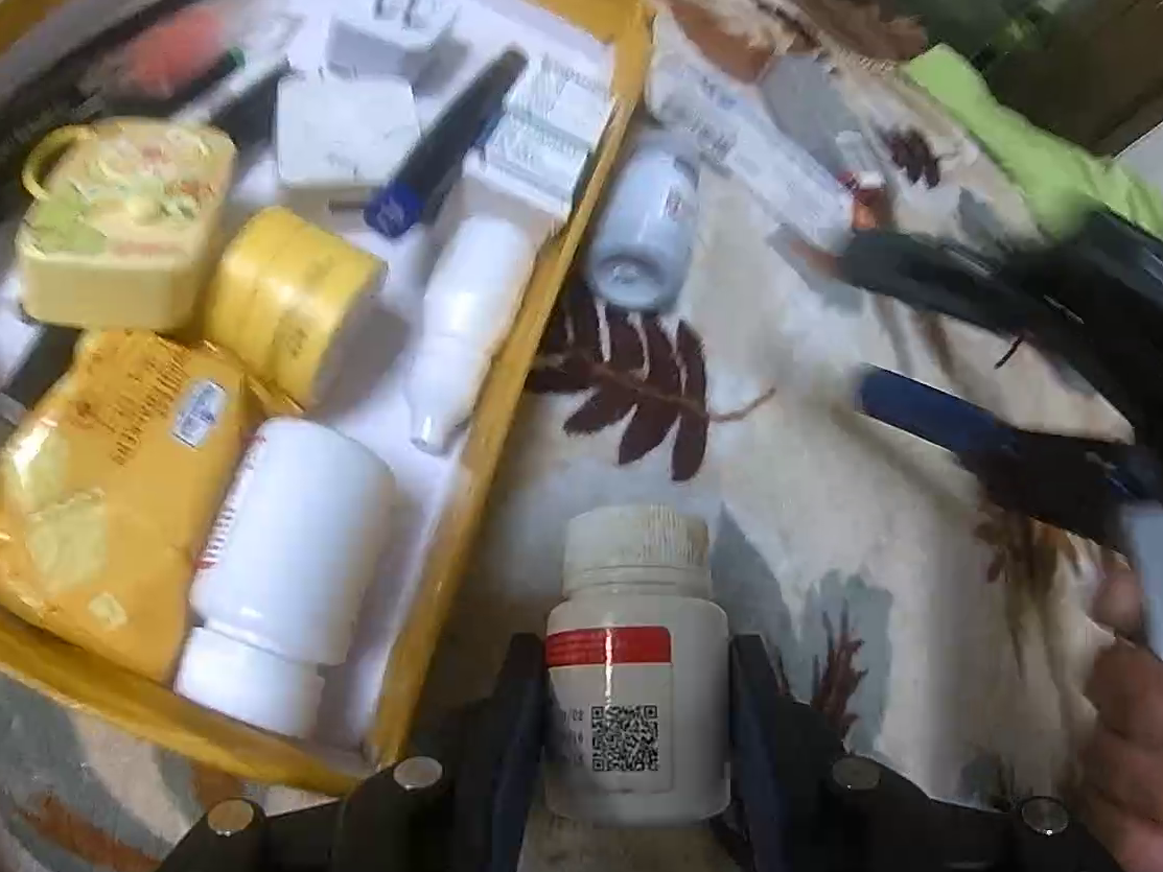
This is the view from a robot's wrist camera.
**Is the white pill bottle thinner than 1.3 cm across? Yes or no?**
no

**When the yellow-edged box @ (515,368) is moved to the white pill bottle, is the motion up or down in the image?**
down

